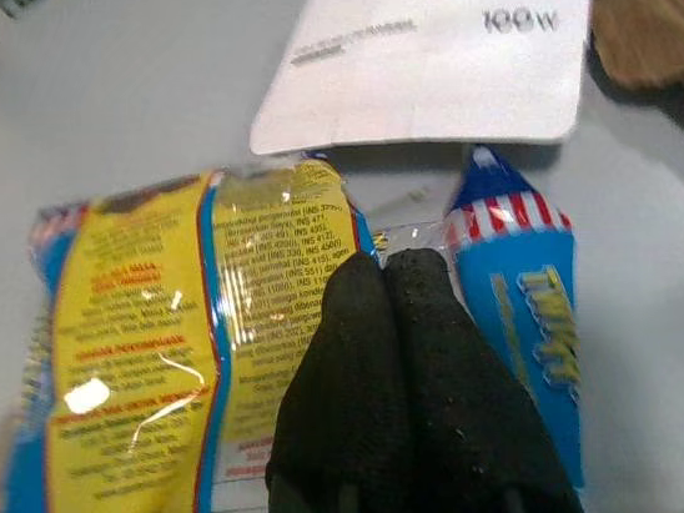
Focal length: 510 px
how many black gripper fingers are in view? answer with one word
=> two
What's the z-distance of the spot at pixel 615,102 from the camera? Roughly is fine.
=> approximately 15 centimetres
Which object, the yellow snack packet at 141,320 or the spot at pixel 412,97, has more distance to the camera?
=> the spot at pixel 412,97
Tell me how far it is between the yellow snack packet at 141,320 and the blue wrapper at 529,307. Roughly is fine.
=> approximately 9 centimetres
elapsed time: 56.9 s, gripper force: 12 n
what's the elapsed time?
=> 56.9 s
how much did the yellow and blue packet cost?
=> i can't tell the price from the photo.
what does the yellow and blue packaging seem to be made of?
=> it looks like shiny plastic film.
